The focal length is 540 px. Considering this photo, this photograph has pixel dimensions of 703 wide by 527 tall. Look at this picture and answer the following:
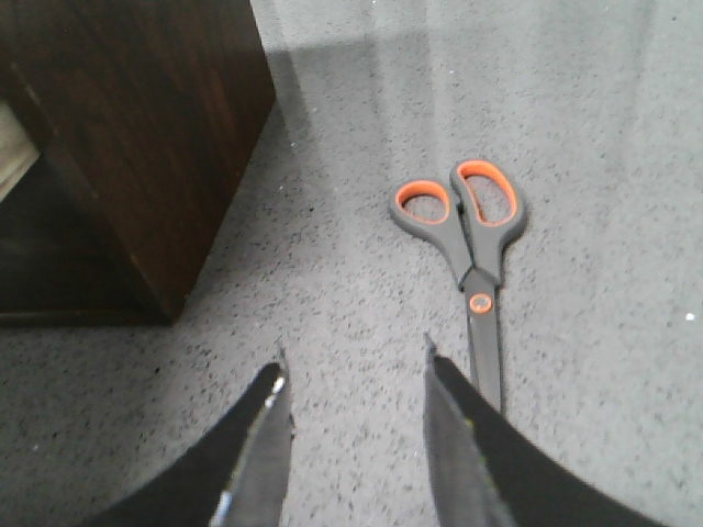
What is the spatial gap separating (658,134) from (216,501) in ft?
1.25

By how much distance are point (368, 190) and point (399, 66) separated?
0.18 meters

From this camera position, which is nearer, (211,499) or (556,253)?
(211,499)

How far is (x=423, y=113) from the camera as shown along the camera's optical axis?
428 millimetres

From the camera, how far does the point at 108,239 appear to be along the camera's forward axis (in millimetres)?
258

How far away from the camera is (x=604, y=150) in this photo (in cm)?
35.7

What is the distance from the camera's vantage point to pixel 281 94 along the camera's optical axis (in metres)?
0.49

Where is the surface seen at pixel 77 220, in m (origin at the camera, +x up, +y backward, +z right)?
(0.015, -0.251, -0.129)

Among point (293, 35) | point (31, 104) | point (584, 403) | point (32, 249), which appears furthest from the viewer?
point (293, 35)

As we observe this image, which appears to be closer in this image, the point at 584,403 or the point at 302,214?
the point at 584,403

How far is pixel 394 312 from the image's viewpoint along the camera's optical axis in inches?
11.38

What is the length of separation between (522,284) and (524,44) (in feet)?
0.94

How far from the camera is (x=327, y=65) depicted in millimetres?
518

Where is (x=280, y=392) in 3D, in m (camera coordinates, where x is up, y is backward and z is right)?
(-0.027, -0.103, -0.014)

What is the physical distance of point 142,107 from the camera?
0.886 ft

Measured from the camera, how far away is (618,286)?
0.28m

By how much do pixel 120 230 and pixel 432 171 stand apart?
20.7cm

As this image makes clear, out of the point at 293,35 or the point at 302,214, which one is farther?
the point at 293,35

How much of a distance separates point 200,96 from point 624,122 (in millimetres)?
286

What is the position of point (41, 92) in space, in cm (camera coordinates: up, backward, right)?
(6.1, -20.7, -12.0)

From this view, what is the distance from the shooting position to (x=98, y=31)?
23.9cm

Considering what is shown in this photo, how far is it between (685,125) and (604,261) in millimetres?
144

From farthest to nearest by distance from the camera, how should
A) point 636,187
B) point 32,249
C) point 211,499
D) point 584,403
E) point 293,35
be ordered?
point 293,35 > point 636,187 > point 32,249 > point 584,403 > point 211,499
